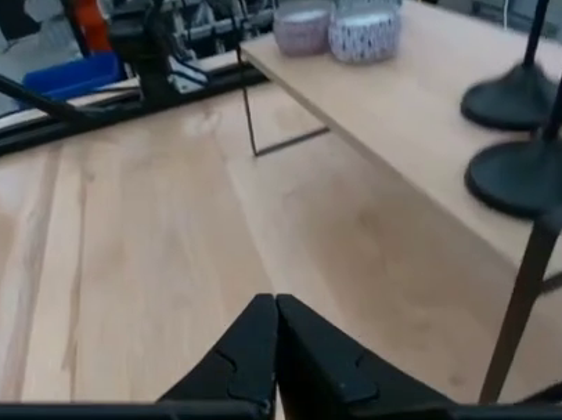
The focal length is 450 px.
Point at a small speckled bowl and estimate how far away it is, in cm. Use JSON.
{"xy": [366, 26], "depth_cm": 37.2}
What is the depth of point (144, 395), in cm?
35.5
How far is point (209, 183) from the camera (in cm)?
56.4
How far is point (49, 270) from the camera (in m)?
0.50
